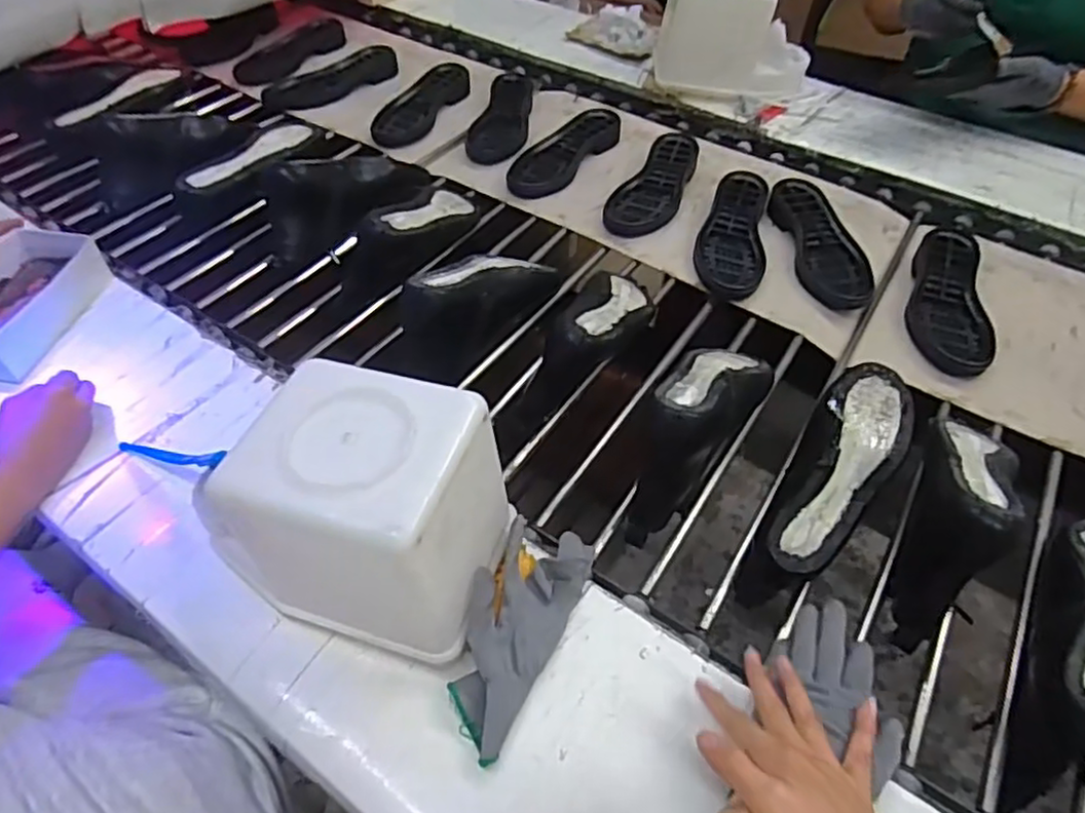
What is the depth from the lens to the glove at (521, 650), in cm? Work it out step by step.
Edges: (583, 542), (480, 765)
Physical size parallel to the image plane ≈ 18.6 cm
Size in pixels = √((583 - 480)² + (765 - 542)²) = 246 px
Focal length ≈ 680 px
Distance from the camera = focal length · physical size / size in pixels = 680 · 18.6 / 246 = 51.4 cm
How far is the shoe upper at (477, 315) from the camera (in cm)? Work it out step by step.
Edges: (403, 373), (525, 261)
Physical size parallel to the image plane ≈ 18.9 cm
Size in pixels = √((525 - 403)² + (373 - 261)²) = 166 px
Distance from the camera = focal length · physical size / size in pixels = 680 · 18.9 / 166 = 77.4 cm
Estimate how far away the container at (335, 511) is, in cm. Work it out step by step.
Edges: (210, 470), (496, 566)
Physical size parallel to the image plane ≈ 21.6 cm
Size in pixels = √((496 - 210)² + (566 - 470)²) = 302 px
Distance from the camera = focal length · physical size / size in pixels = 680 · 21.6 / 302 = 48.6 cm
